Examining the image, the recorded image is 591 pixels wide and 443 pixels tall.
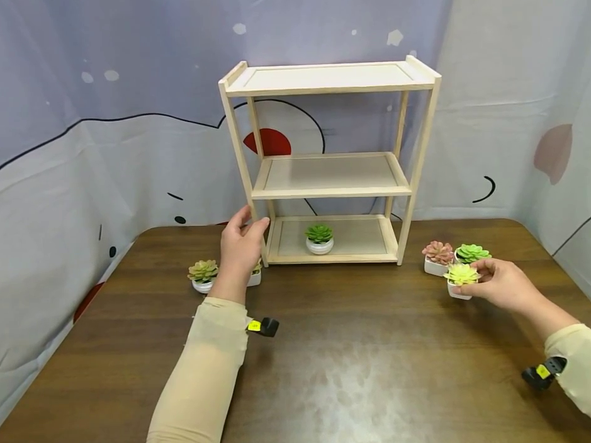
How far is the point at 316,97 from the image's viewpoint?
1.997 ft

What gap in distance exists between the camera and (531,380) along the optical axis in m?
0.42

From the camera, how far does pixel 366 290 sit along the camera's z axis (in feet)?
2.07

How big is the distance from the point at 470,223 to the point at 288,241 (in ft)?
1.63

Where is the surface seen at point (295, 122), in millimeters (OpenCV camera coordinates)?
(1, -227, 643)

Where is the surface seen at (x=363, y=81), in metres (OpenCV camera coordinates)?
(0.102, -0.231, 0.457)

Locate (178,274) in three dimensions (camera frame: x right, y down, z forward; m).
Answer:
(-0.263, 0.132, 0.711)

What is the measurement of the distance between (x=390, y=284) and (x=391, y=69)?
1.470 ft

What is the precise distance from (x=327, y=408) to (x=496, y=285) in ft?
1.10

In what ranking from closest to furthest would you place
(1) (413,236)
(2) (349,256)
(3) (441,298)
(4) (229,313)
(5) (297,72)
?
(4) (229,313) < (5) (297,72) < (3) (441,298) < (2) (349,256) < (1) (413,236)

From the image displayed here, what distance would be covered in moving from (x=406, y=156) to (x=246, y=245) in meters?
0.41

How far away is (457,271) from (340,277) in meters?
0.23

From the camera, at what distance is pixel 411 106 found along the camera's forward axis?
602 millimetres

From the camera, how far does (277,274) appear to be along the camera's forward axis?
68.1 cm

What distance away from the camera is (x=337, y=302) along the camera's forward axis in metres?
0.61

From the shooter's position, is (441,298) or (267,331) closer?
(267,331)

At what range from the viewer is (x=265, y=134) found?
66.7cm

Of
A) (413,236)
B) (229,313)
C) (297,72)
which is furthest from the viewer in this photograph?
(413,236)

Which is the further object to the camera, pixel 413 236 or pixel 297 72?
pixel 413 236

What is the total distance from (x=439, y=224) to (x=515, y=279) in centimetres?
36.5

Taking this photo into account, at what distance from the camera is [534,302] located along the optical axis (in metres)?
0.43

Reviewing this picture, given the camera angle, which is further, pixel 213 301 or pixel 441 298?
pixel 441 298

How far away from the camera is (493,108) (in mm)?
623
